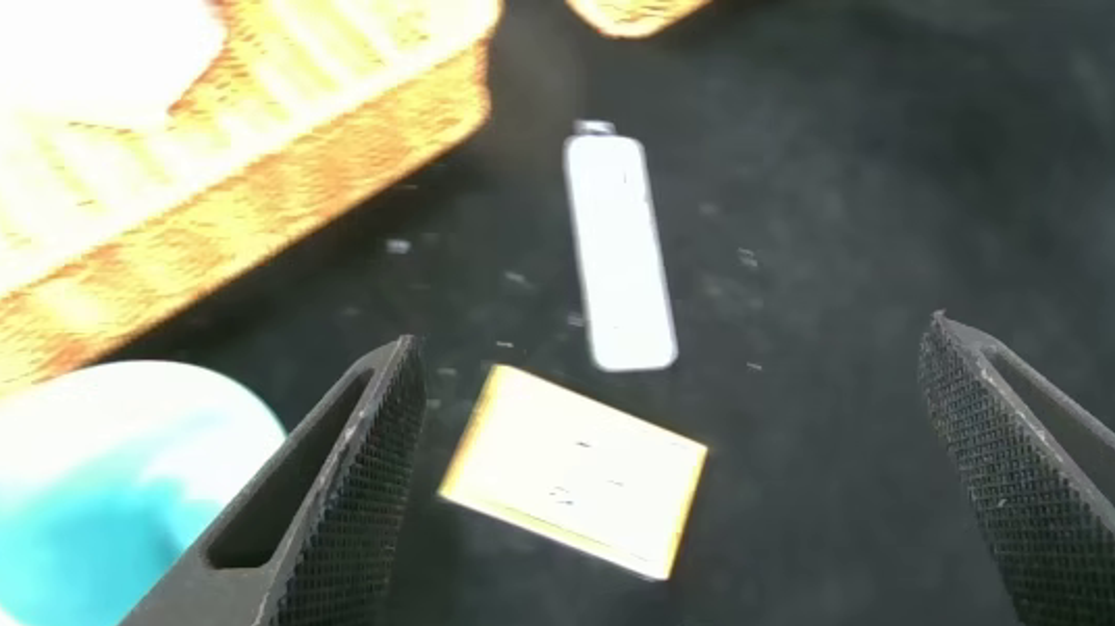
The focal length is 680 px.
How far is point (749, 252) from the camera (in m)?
0.360
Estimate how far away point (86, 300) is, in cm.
24.3
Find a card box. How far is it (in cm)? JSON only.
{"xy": [575, 496], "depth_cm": 28.0}
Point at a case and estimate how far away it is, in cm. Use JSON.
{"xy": [618, 250], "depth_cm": 33.2}
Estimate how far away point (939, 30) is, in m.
0.452
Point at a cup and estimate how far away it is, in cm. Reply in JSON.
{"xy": [90, 510], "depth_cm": 21.8}
